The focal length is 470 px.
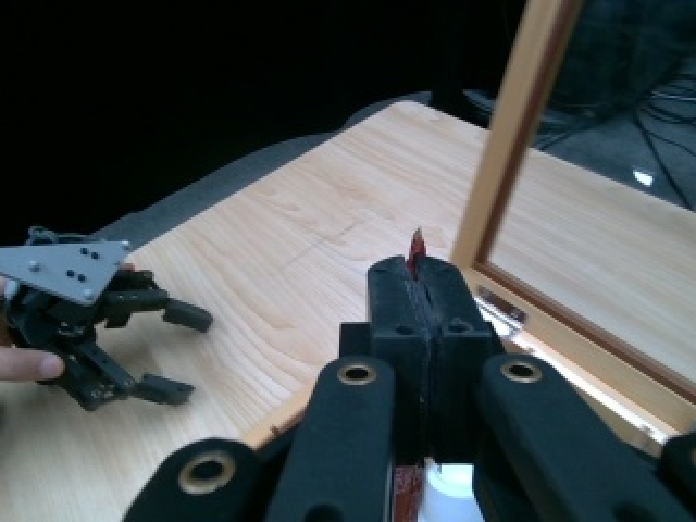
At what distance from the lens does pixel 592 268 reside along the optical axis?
0.397 meters

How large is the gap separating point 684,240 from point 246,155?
1222mm

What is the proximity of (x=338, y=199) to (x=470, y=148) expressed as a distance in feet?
0.553

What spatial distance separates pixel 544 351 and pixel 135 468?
0.296 meters

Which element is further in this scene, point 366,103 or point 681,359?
point 366,103

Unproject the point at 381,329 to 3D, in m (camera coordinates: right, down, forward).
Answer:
(0.006, 0.012, 0.080)

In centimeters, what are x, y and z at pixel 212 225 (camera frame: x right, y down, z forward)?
(-15.1, -4.0, 53.4)

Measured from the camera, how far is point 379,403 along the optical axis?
6.3 centimetres

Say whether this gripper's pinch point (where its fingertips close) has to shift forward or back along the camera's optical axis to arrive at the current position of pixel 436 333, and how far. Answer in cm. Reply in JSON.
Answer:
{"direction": "back", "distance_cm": 3.3}

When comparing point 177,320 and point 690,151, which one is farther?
point 690,151

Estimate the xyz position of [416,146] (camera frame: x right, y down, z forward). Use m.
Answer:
(0.083, -0.139, 0.572)

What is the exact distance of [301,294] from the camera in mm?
437

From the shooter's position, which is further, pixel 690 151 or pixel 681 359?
pixel 690 151

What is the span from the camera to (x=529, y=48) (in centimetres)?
24.9

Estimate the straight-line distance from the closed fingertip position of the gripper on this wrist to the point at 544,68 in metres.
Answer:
0.198

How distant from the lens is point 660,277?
377 millimetres

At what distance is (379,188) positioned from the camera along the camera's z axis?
527mm

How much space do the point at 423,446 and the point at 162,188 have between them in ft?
4.417

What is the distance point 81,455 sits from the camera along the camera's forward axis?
0.365 meters

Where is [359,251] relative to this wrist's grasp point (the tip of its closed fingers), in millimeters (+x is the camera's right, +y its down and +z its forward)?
(-2, -16, 351)

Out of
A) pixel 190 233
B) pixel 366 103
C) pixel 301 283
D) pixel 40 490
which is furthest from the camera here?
pixel 366 103

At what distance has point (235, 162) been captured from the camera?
1427 mm

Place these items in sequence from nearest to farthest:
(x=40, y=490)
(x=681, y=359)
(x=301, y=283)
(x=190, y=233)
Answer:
(x=681, y=359) → (x=40, y=490) → (x=301, y=283) → (x=190, y=233)

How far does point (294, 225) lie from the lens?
50.9cm

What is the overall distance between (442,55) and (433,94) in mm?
154

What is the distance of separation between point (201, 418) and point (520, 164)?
0.294 m

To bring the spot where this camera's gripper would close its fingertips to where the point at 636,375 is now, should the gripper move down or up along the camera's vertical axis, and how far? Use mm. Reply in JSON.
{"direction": "down", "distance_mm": 53}
